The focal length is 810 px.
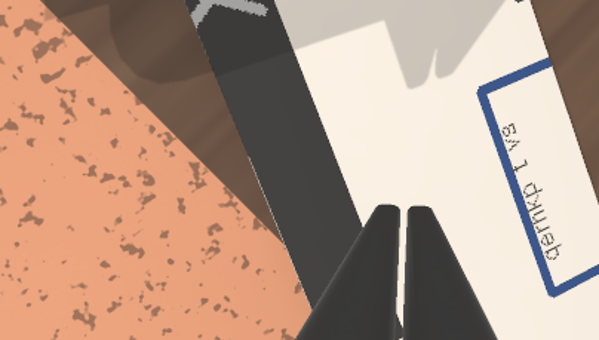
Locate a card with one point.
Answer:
[417,113]

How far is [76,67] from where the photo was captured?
121 mm

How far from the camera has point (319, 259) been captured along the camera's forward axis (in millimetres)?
130

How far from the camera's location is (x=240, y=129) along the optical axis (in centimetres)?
12.6

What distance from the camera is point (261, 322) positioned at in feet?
0.426

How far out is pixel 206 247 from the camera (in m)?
0.127

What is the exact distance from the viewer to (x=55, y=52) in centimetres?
12.1

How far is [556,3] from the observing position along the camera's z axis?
136 millimetres
